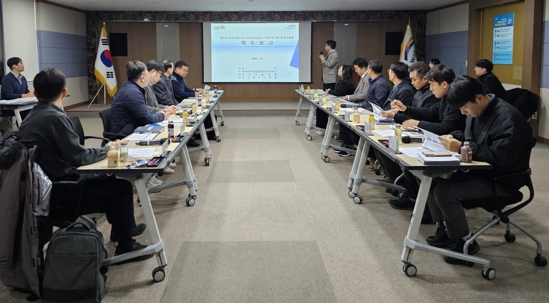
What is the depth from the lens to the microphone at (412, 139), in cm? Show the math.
Edge pixels: (401, 139), (423, 139)
Actual span across the view ≈ 15.4 cm
Span in the image = 423 − 401 = 22 px
Focal length ≈ 490 px
Depth = focal length × actual span ÷ span in the image = 490 × 15.4 ÷ 22 = 343.0 cm
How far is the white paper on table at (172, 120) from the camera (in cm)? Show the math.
Edge pixels: (162, 121), (182, 121)
Actual span across the view ≈ 19.4 cm
Span in the image = 182 − 162 = 20 px
Depth = focal length × actual span ÷ span in the image = 490 × 19.4 ÷ 20 = 475.3 cm
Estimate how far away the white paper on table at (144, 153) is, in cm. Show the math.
Edge pixels: (128, 153), (160, 152)
Actual span across the view ≈ 20.7 cm
Span in the image = √((160 − 128)² + (153 − 152)²) = 32 px
Depth = focal length × actual span ÷ span in the image = 490 × 20.7 ÷ 32 = 317.0 cm
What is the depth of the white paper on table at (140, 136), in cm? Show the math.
Edge pixels: (126, 136), (156, 136)
Actual span across the view ≈ 22.2 cm
Span in the image = 156 − 126 = 30 px
Depth = focal length × actual span ÷ span in the image = 490 × 22.2 ÷ 30 = 362.6 cm
